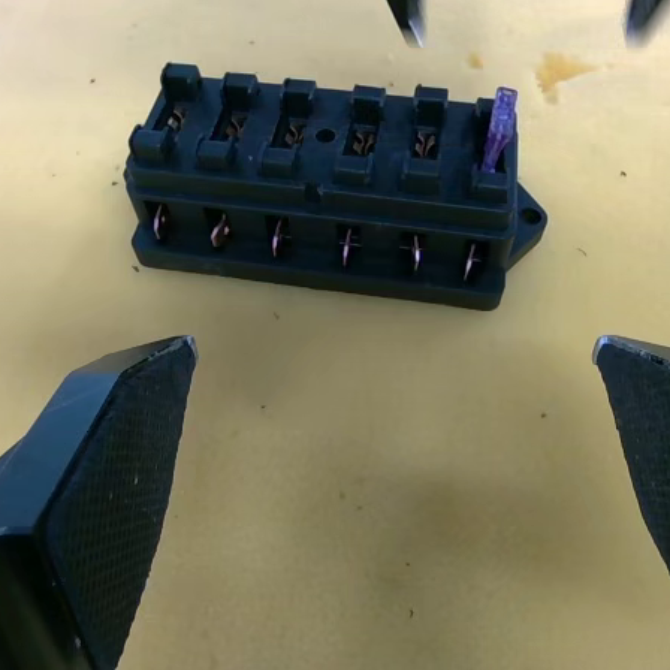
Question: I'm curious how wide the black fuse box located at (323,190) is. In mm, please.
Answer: around 50 mm

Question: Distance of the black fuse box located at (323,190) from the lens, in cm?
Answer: around 12.9 cm

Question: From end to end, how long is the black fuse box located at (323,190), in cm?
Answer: around 9.9 cm

